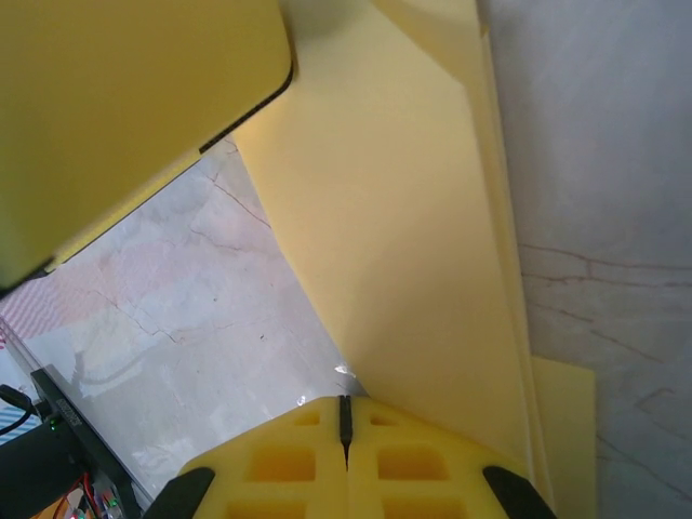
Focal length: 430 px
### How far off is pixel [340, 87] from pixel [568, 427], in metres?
0.061 metres

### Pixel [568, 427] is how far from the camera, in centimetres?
6.1 centimetres

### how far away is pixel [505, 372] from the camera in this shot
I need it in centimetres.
6.4 centimetres

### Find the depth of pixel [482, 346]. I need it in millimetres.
65 millimetres

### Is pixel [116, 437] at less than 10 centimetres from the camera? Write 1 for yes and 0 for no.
0

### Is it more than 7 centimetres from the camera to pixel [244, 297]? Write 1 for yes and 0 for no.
1

